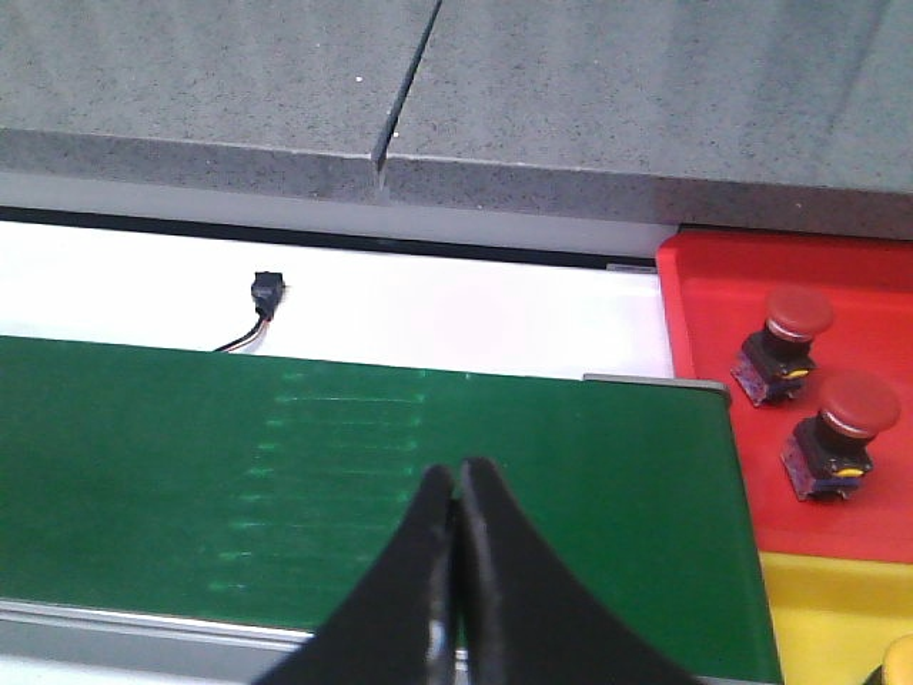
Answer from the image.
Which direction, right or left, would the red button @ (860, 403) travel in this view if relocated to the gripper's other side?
left
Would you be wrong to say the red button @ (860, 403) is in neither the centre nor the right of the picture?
yes
